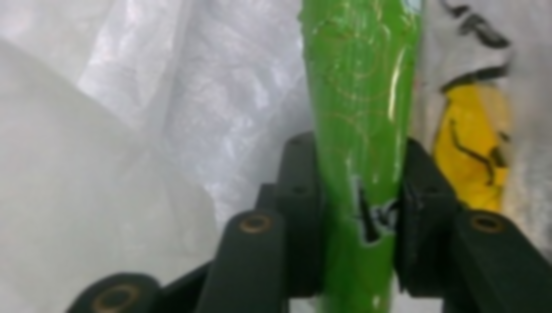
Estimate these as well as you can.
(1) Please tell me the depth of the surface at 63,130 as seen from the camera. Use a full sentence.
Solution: The camera's distance to the surface at 63,130 comes out to 15.3 cm.
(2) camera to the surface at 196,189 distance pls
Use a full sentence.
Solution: The depth of the surface at 196,189 is 16.6 cm.
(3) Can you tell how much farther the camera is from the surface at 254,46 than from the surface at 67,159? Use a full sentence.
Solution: With the surface at 67,159 set to zero depth, the surface at 254,46 sits at 3.7 cm.
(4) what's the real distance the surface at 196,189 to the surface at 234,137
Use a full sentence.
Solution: The 3D distance between the surface at 196,189 and the surface at 234,137 comes to 2.9 cm.
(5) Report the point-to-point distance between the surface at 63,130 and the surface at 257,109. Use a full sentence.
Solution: A straight line from the surface at 63,130 to the surface at 257,109 would be 8.0 cm long.
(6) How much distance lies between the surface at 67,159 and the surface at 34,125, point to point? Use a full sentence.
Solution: distance from the surface at 67,159 to the surface at 34,125 is roughly 1.8 cm
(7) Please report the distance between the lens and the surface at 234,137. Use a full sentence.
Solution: From where the picture was taken, the surface at 234,137 is about 17.7 cm away.
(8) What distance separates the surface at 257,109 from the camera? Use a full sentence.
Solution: From the lens, the surface at 257,109 is about 18.4 cm away.
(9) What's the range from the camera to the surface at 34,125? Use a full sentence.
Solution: The surface at 34,125 sits 15.1 cm from the camera.
